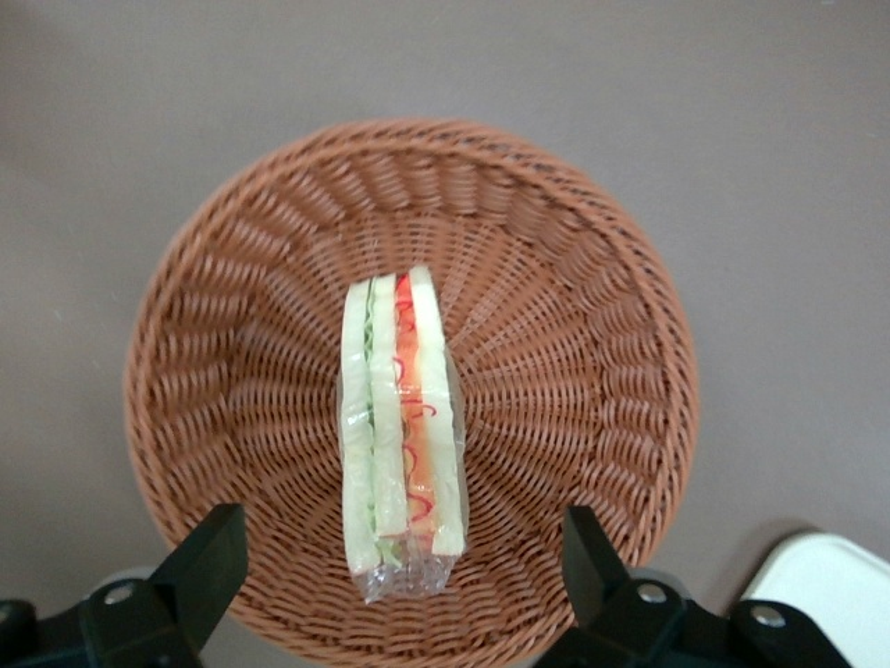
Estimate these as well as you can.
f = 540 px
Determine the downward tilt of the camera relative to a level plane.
85 deg.
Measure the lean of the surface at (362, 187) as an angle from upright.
34 deg.
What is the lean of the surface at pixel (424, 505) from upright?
76 deg.
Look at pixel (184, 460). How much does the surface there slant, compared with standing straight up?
32 deg.
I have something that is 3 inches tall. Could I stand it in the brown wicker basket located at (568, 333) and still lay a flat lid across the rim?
No.
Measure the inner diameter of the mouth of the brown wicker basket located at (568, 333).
11 inches.
